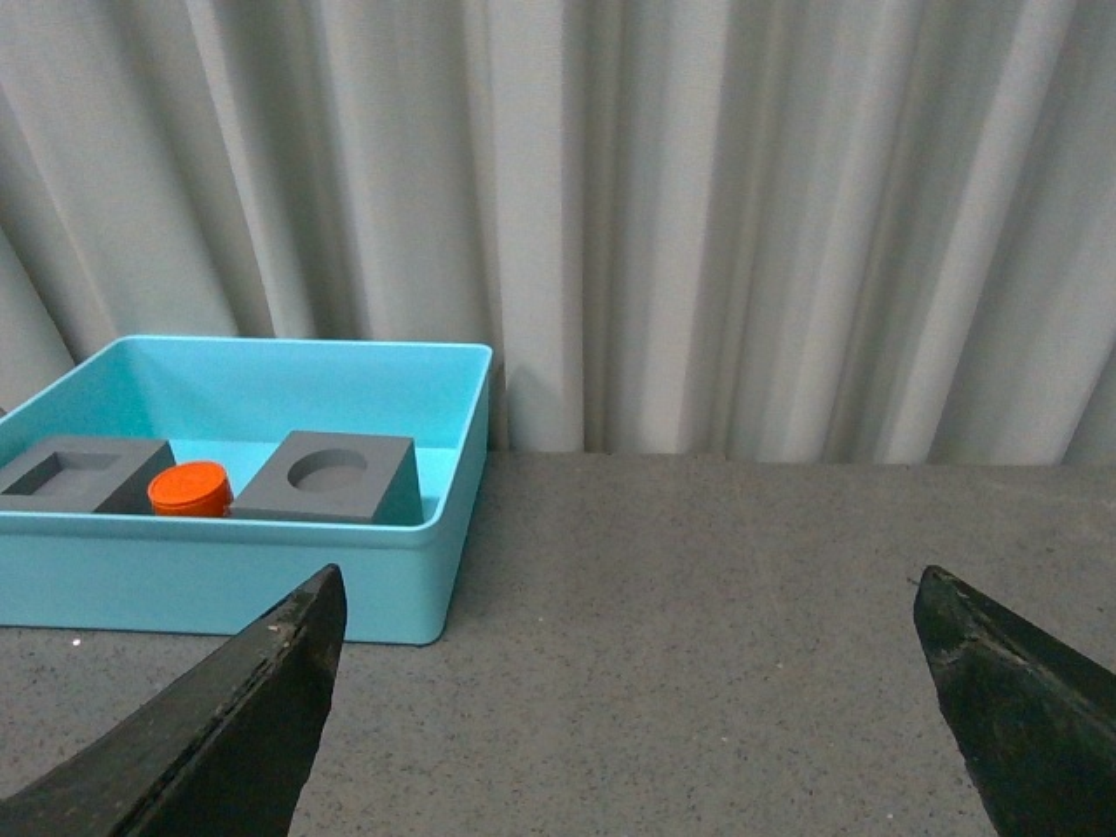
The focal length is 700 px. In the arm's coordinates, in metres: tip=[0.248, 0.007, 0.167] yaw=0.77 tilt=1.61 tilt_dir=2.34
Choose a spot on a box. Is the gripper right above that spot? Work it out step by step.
Box: at (229, 578)
Where the gripper would land: below the picture
Offset right in the picture ≈ -0.204 m
Offset up in the picture ≈ 0.234 m
Picture right, in the arm's axes = (cos(yaw), sin(yaw)) = (cos(0.77), sin(0.77)) = (0.718, 0.696)
Picture up, in the arm's axes = (-sin(yaw), cos(yaw)) = (-0.696, 0.718)
Move = offset right * picture right + offset up * picture up = -0.204 * (0.718, 0.696) + 0.234 * (-0.696, 0.718) = (-0.309, 0.026) m
Goal = tip + move = (0.248, 0.007) + (-0.309, 0.026) = (-0.061, 0.033) m
Distance to move = sqrt((-0.309)^2 + 0.026^2) = 0.310 m
Lined up (within 0.02 m)? 0.310 >= 0.02, so no
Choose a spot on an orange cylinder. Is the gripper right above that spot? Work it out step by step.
Orange cylinder: at (189, 490)
Where the gripper would land: below the picture
Offset right in the picture ≈ -0.241 m
Offset up in the picture ≈ 0.280 m
Picture right, in the arm's axes = (cos(yaw), sin(yaw)) = (cos(0.77), sin(0.77)) = (0.718, 0.696)
Picture up, in the arm's axes = (-sin(yaw), cos(yaw)) = (-0.696, 0.718)
Move = offset right * picture right + offset up * picture up = -0.241 * (0.718, 0.696) + 0.280 * (-0.696, 0.718) = (-0.368, 0.033) m
Goal = tip + move = (0.248, 0.007) + (-0.368, 0.033) = (-0.120, 0.040) m
Distance to move = sqrt((-0.368)^2 + 0.033^2) = 0.369 m
Lined up (within 0.02 m)? 0.369 >= 0.02, so no
